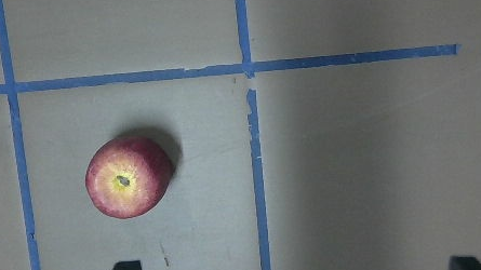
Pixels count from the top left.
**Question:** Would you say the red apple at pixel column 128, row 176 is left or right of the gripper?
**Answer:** Looks like left.

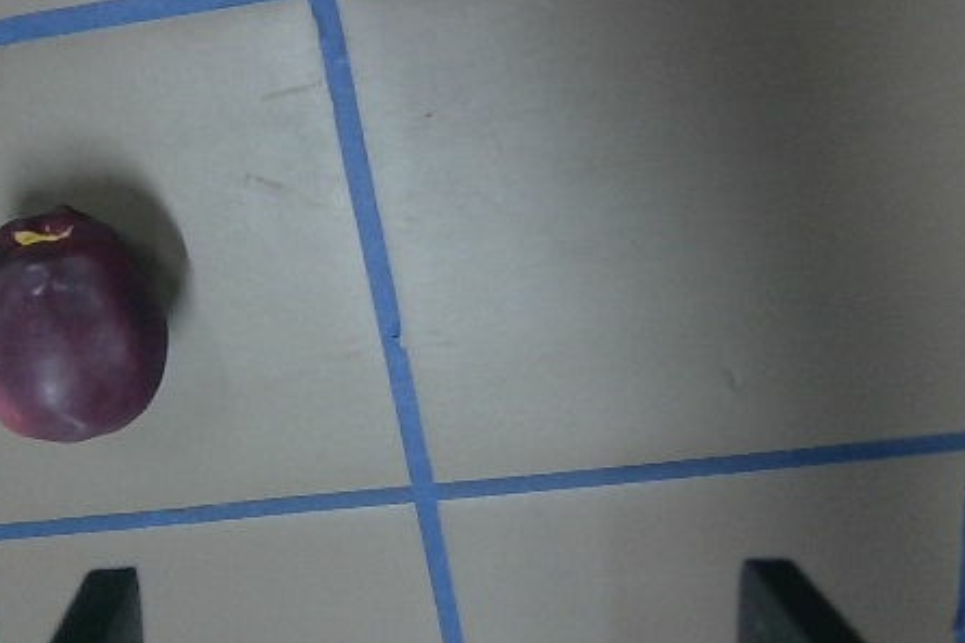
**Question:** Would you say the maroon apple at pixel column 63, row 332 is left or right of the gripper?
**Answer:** Looks like left.

